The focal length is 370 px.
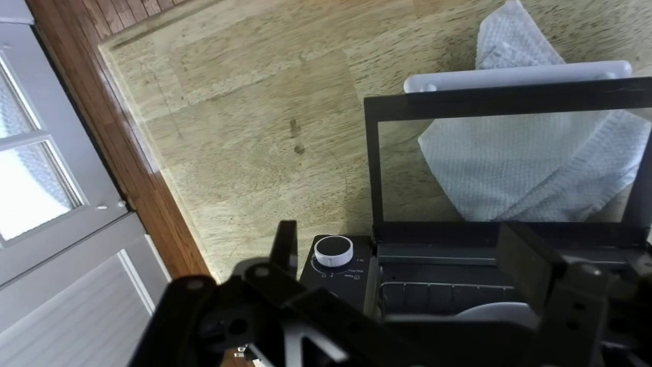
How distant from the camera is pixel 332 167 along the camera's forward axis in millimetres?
449

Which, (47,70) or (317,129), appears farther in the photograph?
(47,70)

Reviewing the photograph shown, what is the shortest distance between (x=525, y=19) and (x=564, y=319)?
34.6 centimetres

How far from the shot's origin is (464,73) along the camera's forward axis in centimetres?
35.6

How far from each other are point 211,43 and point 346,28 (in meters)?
0.15

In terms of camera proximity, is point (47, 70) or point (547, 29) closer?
point (547, 29)

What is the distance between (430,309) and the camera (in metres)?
0.39

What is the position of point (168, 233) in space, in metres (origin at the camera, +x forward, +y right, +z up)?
(1.615, -0.690, -0.206)

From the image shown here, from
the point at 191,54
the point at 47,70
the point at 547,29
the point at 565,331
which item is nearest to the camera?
the point at 565,331

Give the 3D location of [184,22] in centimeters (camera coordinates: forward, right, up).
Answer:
(42.1, -16.3, 18.5)

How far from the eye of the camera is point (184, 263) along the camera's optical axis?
5.429 feet

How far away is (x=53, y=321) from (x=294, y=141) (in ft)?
4.26

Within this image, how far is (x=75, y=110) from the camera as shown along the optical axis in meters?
1.50

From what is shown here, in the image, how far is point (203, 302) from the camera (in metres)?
0.10

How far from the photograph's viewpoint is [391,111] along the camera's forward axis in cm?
35.5

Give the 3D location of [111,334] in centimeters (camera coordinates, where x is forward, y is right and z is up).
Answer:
(141.5, -82.1, -56.0)

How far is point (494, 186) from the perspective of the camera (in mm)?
400

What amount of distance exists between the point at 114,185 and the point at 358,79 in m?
1.51

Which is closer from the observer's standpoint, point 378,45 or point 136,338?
point 378,45

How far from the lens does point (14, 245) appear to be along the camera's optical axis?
1.22 m

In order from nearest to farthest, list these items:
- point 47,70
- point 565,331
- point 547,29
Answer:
point 565,331
point 547,29
point 47,70

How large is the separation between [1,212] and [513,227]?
1.61m

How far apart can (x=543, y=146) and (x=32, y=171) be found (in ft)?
5.34
